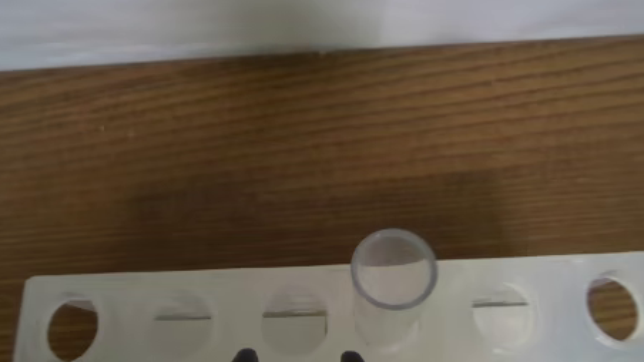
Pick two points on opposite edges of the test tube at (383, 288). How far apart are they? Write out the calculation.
True size: about 2.2 cm
Edge pixels: (355, 290), (433, 285)
Apparent size = sqrt((433 - 355)^2 + (290 - 285)^2) = 78 px
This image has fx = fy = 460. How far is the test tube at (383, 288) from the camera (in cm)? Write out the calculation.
Distance from the camera = focal length * true size / apparent size = 460 * 2.2 / 78 = 13.0 cm
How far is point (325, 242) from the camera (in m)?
0.23
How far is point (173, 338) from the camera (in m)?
0.12
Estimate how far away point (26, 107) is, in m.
0.26
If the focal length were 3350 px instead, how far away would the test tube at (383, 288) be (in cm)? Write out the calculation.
Distance from the camera = focal length * true size / apparent size = 3350 * 2.2 / 78 = 94.5 cm
